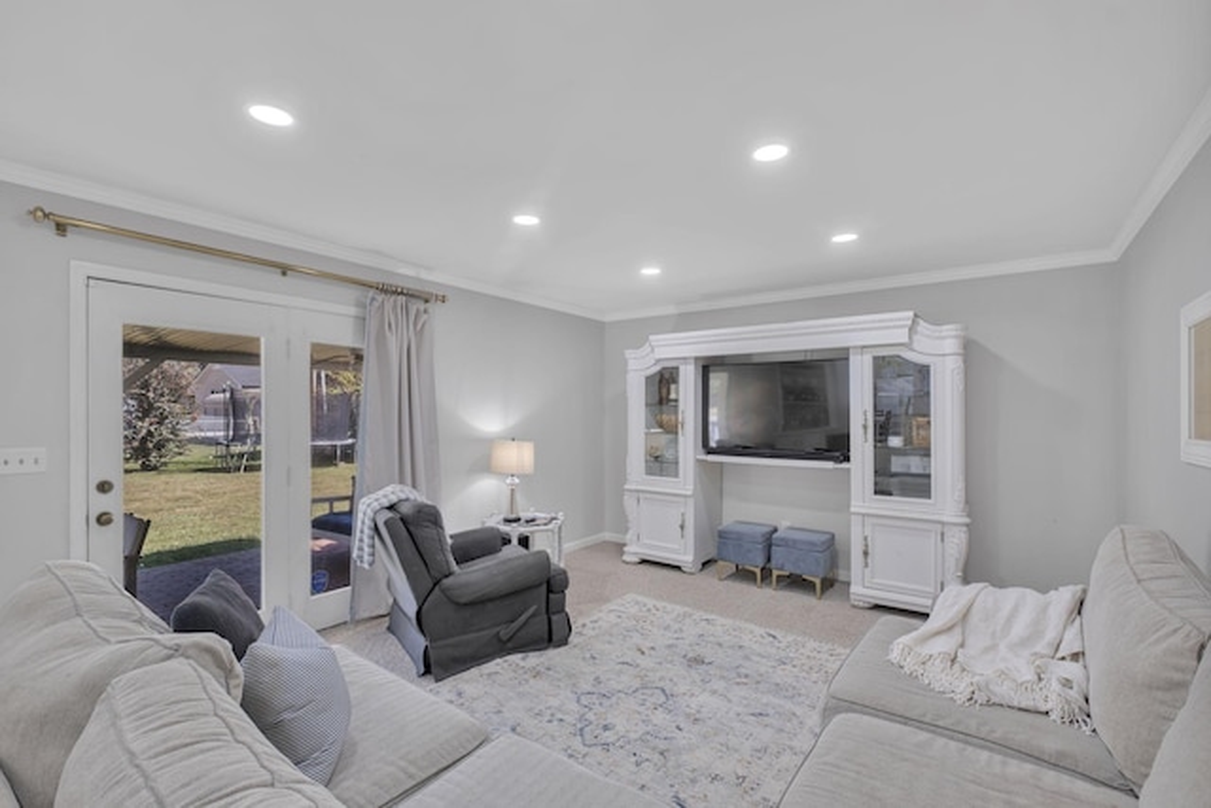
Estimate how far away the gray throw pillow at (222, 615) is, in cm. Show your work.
Edge pixels: (189, 593), (252, 644)
Real span ≈ 23.3 cm
Span in pixels = sqrt((252 - 189)^2 + (644 - 593)^2) = 81 px
Focal length ≈ 560 px
Distance from the camera = focal length * real span / span in pixels = 560 * 23.3 / 81 = 161.1 cm
